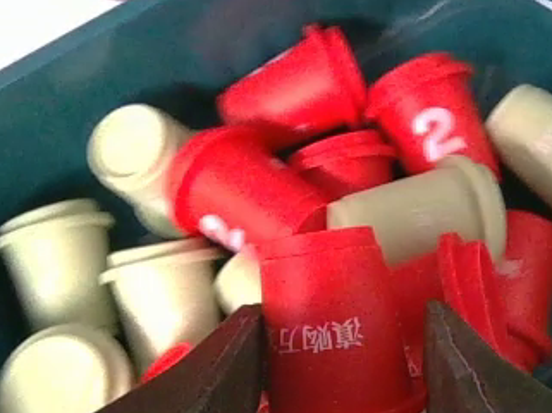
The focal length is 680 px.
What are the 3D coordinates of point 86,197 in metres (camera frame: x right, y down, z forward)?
(-0.062, -0.003, 0.233)

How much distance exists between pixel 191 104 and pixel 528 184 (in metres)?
0.112

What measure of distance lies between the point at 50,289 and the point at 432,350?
0.128 metres

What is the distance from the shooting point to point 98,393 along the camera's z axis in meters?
0.183

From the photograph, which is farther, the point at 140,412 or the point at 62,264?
the point at 62,264

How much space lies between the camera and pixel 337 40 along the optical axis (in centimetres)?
21.2

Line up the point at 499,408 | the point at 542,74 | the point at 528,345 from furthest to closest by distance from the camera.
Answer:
the point at 542,74 > the point at 528,345 > the point at 499,408

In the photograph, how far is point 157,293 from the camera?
19.8 centimetres

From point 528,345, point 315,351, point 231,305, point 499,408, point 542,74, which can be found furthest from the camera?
point 542,74

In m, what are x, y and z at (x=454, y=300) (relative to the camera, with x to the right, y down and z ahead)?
(0.041, 0.022, 0.153)

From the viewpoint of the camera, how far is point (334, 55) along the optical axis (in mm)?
211

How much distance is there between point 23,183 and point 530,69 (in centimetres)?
17.0

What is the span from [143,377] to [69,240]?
4.8 cm

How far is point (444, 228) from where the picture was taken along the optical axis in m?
0.174

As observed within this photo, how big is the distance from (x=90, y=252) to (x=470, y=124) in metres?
0.122

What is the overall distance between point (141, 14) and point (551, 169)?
12.5 cm

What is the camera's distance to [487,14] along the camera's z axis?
0.774 ft

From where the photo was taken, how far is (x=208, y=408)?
93 mm

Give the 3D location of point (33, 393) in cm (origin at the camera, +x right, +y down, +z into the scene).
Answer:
(-6.5, 5.0, 18.6)

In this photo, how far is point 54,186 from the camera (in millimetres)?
223

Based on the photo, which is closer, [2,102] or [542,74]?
[2,102]

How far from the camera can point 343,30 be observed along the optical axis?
0.231m

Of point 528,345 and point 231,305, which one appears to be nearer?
point 528,345
